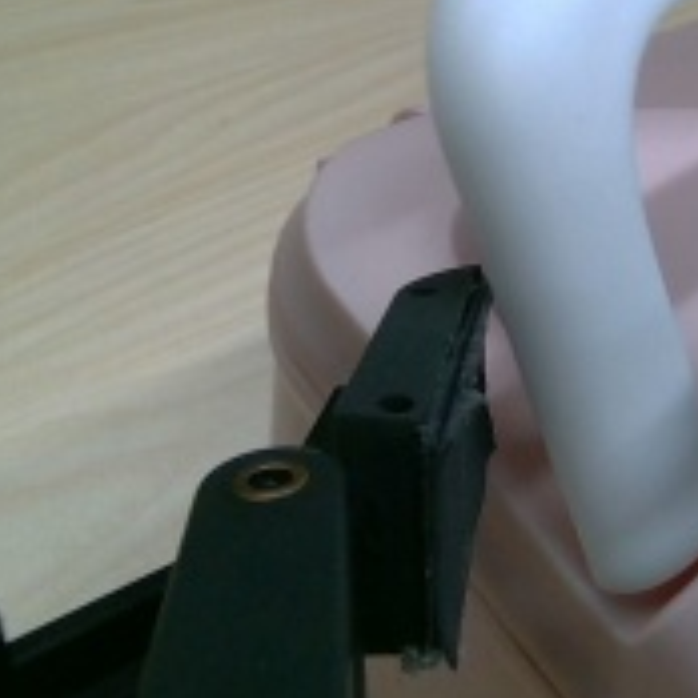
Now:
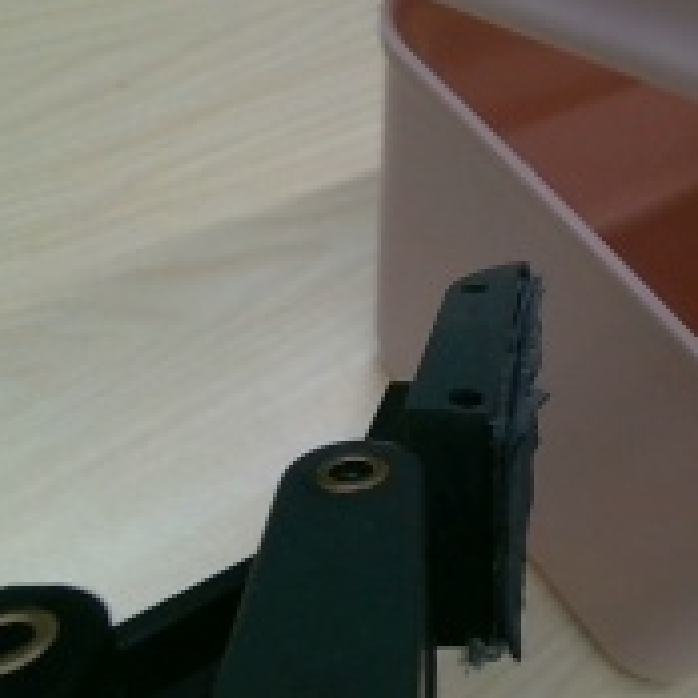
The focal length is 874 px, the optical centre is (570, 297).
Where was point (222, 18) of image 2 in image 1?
[74, 118]
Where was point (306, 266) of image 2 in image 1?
[172, 482]
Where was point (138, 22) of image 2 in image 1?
out of view
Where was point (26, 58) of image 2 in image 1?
out of view
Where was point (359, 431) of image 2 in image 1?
out of view
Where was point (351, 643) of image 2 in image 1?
on the gripper
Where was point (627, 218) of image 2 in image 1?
hidden
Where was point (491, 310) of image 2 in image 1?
on the gripper
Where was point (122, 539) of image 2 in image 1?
out of view
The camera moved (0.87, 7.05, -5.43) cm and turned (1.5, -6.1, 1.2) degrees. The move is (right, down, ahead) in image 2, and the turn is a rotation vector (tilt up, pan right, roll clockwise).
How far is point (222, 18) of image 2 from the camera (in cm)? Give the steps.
Same point in image 1: (74, 118)
Lens distortion: small
With the camera's turn undone = (74, 118) rotated by (-1.5, 6.1, -1.2) degrees = (189, 159)
Shift in y = 159 - 18 = 141 px
Pixels from centre = 159 - 297 = -138 px
Depth = (focal length * move down - pixels from centre * move ahead) / shift = (874 * 7.05 - (-138) * (-5.43)) / 141 = (6161.7 - 749.34) / 141 = 5412.36 / 141 = 38.4 cm
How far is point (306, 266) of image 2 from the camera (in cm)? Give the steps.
Same point in image 1: (172, 482)
Lens distortion: small
With the camera's turn undone = (172, 482) rotated by (-1.5, 6.1, -1.2) degrees = (282, 505)
Shift in y = 505 - 266 = 239 px
Pixels from centre = 505 - 297 = 208 px
Depth = (focal length * move down - pixels from centre * move ahead) / shift = (874 * 7.05 - 208 * (-5.43)) / 239 = (6161.7 - (-1129.44)) / 239 = 7291.14 / 239 = 30.5 cm
